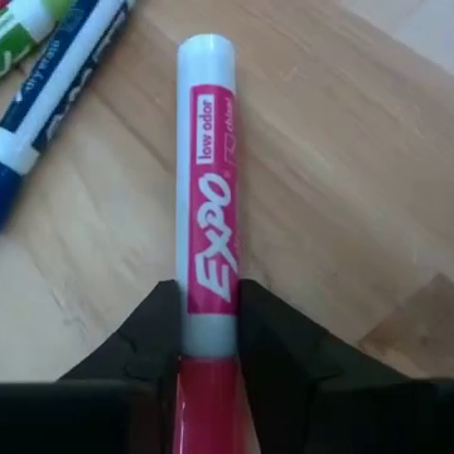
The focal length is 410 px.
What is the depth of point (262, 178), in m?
0.115
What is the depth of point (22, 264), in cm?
13.0
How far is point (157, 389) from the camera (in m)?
0.055
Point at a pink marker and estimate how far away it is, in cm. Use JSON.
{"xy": [211, 428], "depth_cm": 9.0}
